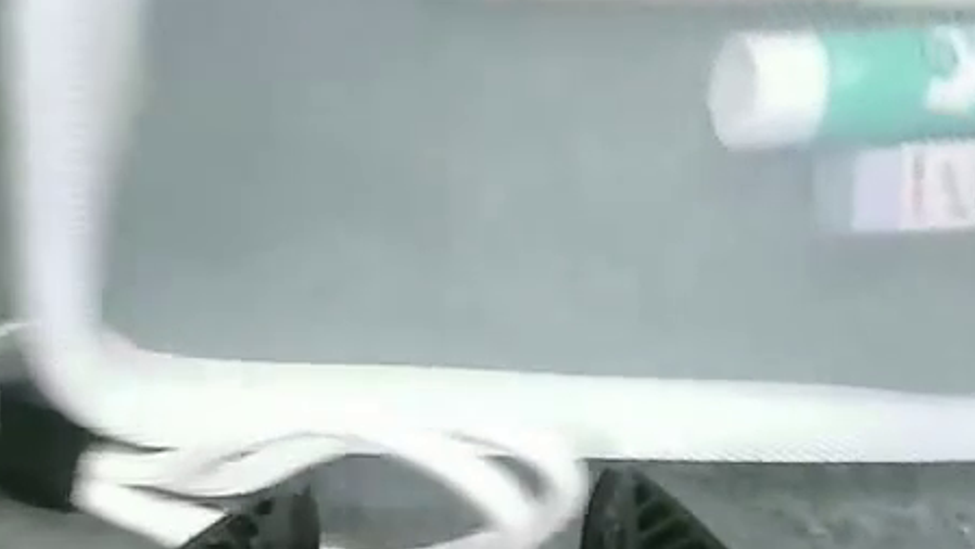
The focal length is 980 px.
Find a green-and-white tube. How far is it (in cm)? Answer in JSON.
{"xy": [947, 79], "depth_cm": 18.0}
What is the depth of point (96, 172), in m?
0.17
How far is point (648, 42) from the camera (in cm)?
17.3
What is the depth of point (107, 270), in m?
0.17
